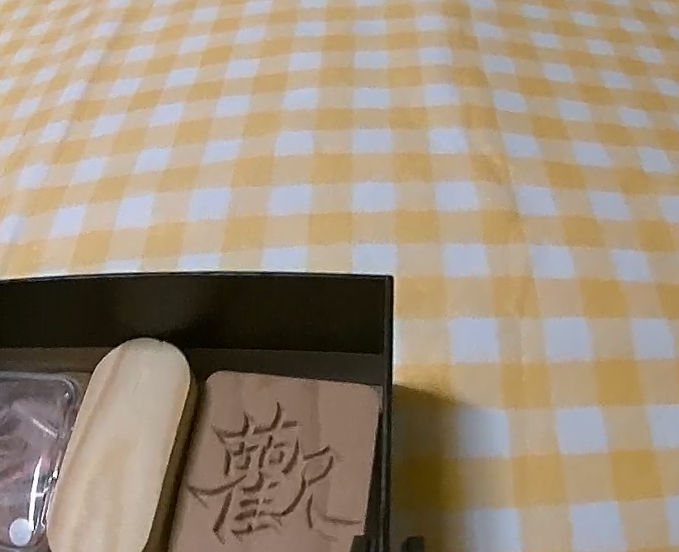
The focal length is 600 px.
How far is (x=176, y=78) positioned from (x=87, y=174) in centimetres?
8.9

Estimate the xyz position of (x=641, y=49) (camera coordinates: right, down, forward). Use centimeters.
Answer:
(20.5, -17.0, 36.9)

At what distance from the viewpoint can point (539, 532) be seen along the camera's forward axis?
0.191 m

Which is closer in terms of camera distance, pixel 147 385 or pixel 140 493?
pixel 140 493

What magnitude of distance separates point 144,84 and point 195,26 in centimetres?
7.0

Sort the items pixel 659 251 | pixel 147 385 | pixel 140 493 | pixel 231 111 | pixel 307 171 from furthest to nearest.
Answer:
pixel 231 111 > pixel 307 171 > pixel 659 251 > pixel 147 385 > pixel 140 493

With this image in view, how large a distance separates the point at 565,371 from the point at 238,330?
0.129 metres

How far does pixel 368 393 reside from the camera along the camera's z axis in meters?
0.206

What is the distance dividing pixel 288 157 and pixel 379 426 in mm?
159

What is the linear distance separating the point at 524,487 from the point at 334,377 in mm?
80

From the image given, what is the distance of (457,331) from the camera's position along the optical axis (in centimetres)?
24.1

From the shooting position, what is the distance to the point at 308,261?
266 mm

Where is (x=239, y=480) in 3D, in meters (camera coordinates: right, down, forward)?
(-0.034, 0.067, 0.191)

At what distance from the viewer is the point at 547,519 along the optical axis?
0.194m

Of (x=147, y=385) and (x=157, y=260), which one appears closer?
(x=147, y=385)

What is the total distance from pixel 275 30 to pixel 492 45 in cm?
14.1

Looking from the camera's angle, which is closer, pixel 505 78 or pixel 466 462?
pixel 466 462

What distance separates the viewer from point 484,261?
26.1 cm

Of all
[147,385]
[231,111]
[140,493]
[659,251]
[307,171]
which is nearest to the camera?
[140,493]

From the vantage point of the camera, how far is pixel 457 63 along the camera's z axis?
1.148 feet

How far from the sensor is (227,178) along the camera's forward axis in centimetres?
30.2

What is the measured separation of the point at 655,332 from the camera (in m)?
0.236

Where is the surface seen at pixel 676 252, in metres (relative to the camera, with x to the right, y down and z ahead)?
(0.161, -0.018, 0.261)
